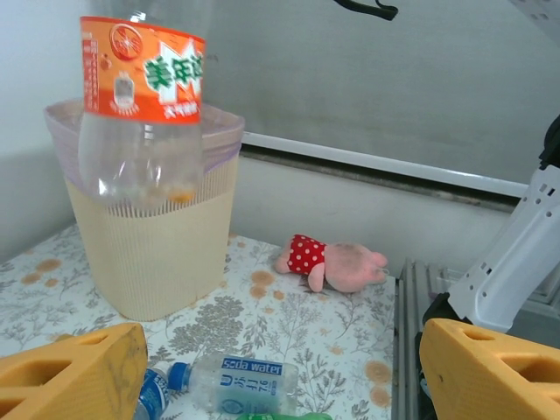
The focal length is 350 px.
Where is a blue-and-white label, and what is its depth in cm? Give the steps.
Pixel: (257, 367)
Endpoints: (223, 362), (282, 369)
Size in the image = √((282 - 223)² + (369 - 362)²) = 59 px
Real size ≈ 7.5 cm
Distance = focal length × real size / size in the image = 350 × 7.5 / 59 = 44.5 cm
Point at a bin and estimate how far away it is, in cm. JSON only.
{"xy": [154, 262], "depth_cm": 49.3}
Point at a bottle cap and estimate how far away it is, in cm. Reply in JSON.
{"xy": [179, 372], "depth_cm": 43.1}
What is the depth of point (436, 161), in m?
0.709
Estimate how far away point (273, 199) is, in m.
0.890
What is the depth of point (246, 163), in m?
0.867
